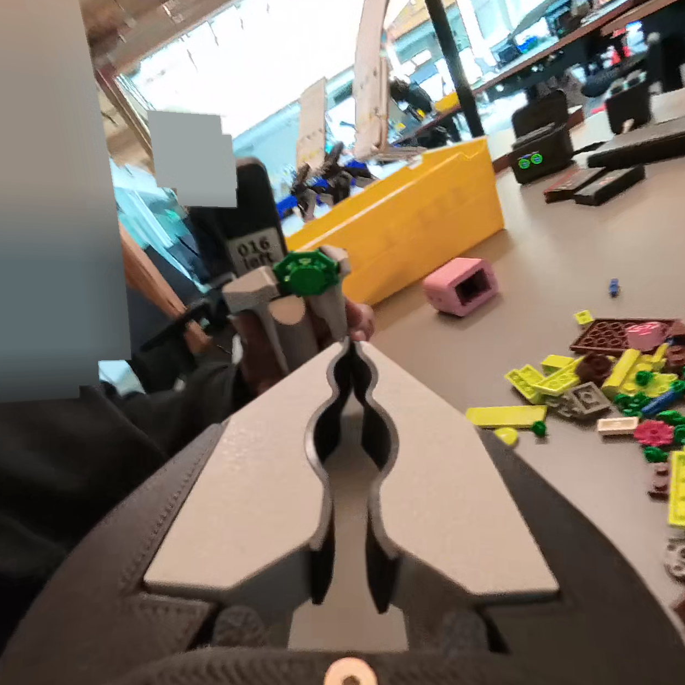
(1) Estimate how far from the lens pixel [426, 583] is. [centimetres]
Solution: 6.4 centimetres
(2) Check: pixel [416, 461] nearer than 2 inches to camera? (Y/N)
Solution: N
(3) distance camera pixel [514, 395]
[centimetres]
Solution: 26.6 centimetres
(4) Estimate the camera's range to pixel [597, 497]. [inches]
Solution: 7.1 inches
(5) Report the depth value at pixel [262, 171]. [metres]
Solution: 0.325 metres
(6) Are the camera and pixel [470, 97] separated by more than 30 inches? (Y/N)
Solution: Y
